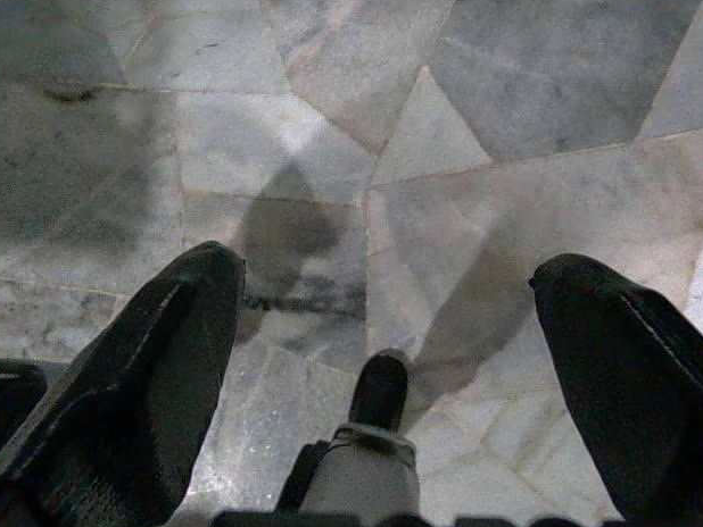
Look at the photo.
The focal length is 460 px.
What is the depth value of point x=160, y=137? 67.0 cm.
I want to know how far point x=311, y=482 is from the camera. 26.7 cm.
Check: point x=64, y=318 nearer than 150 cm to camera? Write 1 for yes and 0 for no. 1
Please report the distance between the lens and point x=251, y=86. 66.3 cm.
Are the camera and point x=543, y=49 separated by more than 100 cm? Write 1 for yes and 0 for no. 0
